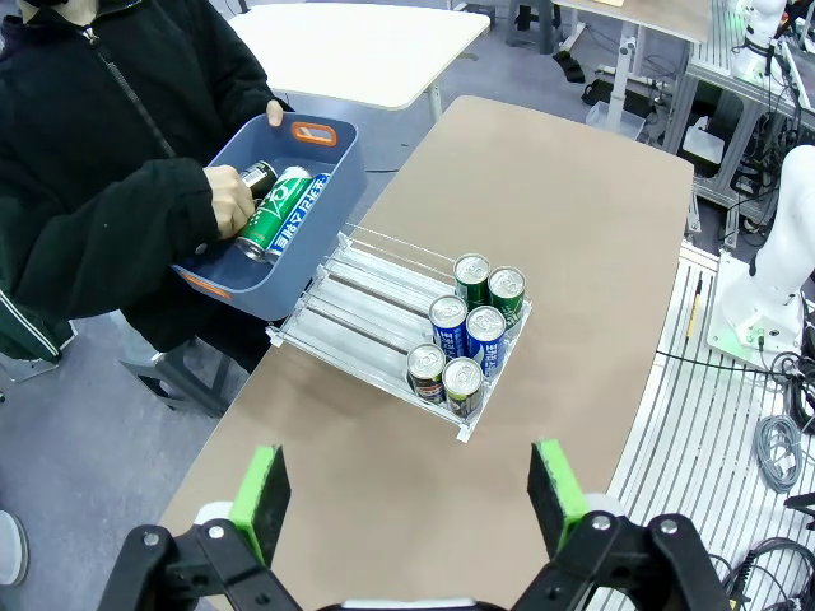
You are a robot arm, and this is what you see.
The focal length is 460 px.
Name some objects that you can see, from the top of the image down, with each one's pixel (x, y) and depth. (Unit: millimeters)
gray stool: [544, 37]; 2572 mm
white table: [378, 56]; 1218 mm
blue soda can: [292, 224]; 559 mm
green soda can: [256, 237]; 538 mm
green soda can: [471, 271]; 629 mm
green soda can: [507, 285]; 610 mm
white metal rack: [366, 307]; 784 mm
blue soda can: [447, 313]; 602 mm
blue soda can: [485, 326]; 584 mm
gray stool: [167, 376]; 1414 mm

